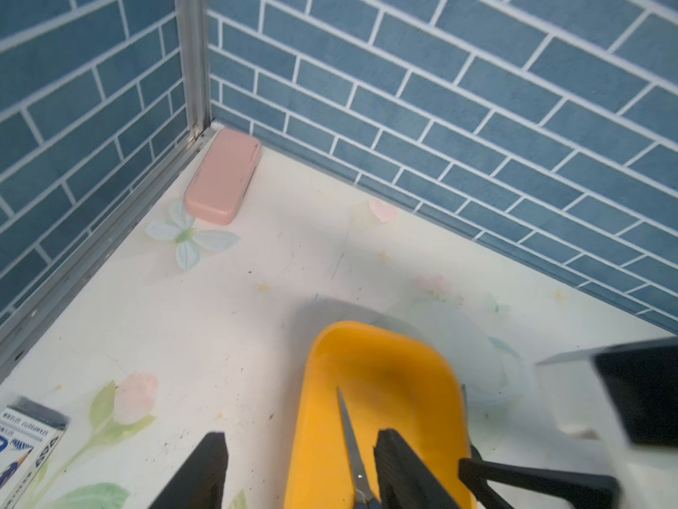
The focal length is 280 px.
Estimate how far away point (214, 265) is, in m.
0.365
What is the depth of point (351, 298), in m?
0.389
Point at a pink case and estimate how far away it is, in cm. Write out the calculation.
Pixel: (218, 186)
Edge pixels: (199, 167), (247, 186)
Span in the image = sqrt((247 - 199)^2 + (186 - 167)^2) = 52 px
Physical span: about 7.3 cm
Distance = focal length * physical span / span in the image = 280 * 7.3 / 52 = 39.3 cm
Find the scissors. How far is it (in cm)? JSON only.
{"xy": [353, 454], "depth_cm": 28.9}
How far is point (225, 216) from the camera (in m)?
0.389
